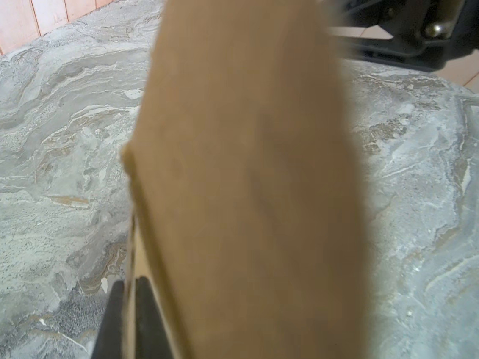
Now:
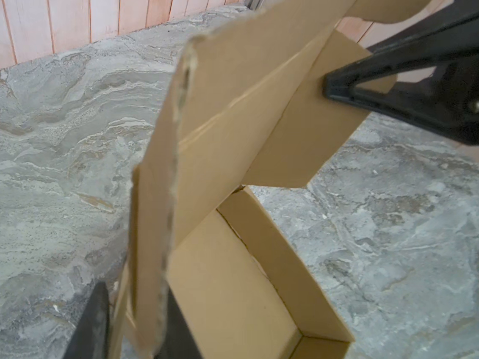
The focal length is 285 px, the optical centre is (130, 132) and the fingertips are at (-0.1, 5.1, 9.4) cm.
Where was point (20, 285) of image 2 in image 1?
[0, 307]
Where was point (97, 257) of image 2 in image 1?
[78, 257]
